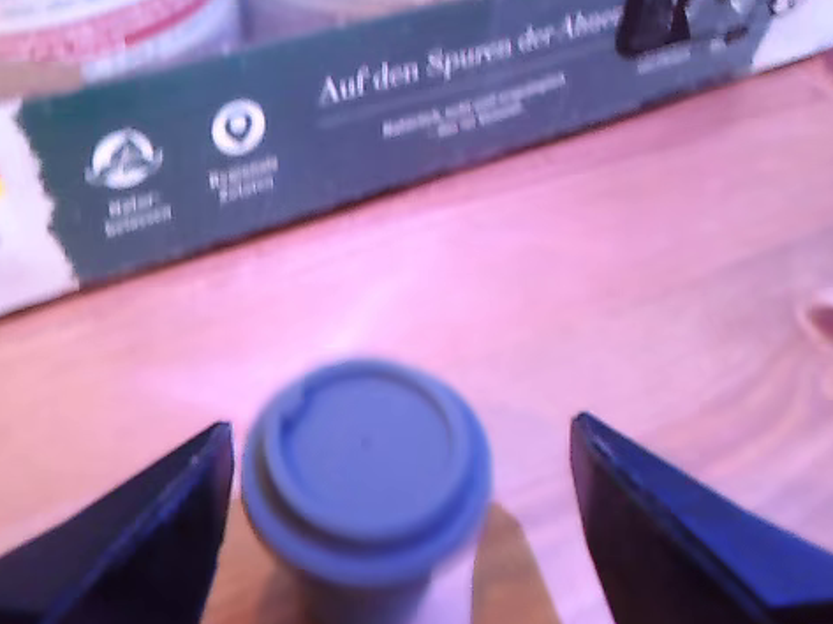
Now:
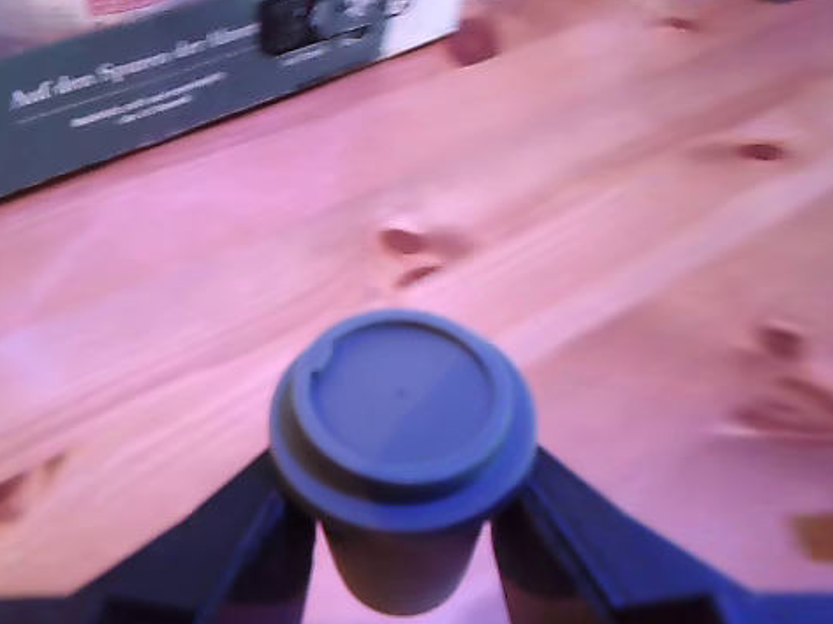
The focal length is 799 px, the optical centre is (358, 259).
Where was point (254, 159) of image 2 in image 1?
[599, 193]
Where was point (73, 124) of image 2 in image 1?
[383, 131]
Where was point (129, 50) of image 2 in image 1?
[471, 33]
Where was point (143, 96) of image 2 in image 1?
[468, 100]
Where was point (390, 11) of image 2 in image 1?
[776, 8]
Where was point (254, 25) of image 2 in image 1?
[616, 12]
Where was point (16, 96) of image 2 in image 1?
[327, 86]
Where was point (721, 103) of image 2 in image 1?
out of view
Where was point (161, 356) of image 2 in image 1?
[520, 469]
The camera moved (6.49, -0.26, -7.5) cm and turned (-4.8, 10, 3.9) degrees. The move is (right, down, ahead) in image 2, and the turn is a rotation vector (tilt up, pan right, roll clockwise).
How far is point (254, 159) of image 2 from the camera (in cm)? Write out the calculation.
Match in image 1: (599, 193)
Lens distortion: small
With the camera's turn undone = (599, 193) rotated by (4.8, -10, -3.9) degrees = (448, 117)
Parallax in x = 448 - 254 = 194 px
Pixels from centre = 448 - 358 = 90 px
Depth = (focal length * move right - pixels from centre * move ahead) / parallax = (799 * 6.49 - 90 * (-7.5)) / 194 = (5185.51 - (-675)) / 194 = 5860.51 / 194 = 30.2 cm
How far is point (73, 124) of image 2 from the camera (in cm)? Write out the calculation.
Match in image 1: (383, 131)
Lens distortion: small
With the camera's turn undone = (383, 131) rotated by (4.8, -10, -3.9) degrees = (231, 63)
Parallax in x = 231 - 73 = 158 px
Pixels from centre = 231 - 358 = -127 px
Depth = (focal length * move right - pixels from centre * move ahead) / parallax = (799 * 6.49 - (-127) * (-7.5)) / 158 = (5185.51 - 952.5) / 158 = 4233.01 / 158 = 26.8 cm
